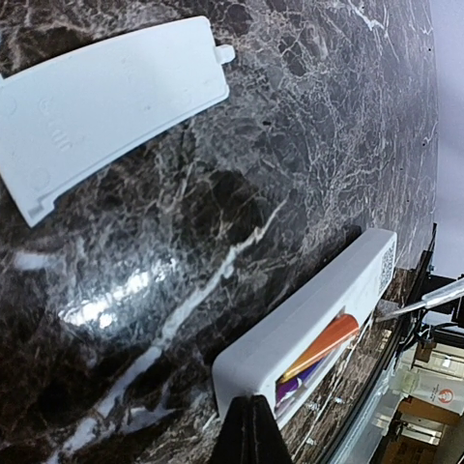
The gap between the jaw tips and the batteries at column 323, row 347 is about 4cm.
